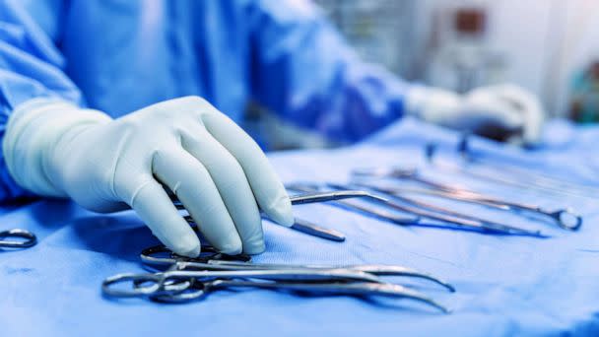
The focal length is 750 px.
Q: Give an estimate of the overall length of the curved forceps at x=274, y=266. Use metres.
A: approx. 0.186 metres
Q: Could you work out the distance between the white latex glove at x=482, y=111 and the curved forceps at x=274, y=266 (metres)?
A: approx. 0.557 metres
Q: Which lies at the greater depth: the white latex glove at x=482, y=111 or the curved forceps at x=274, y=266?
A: the white latex glove
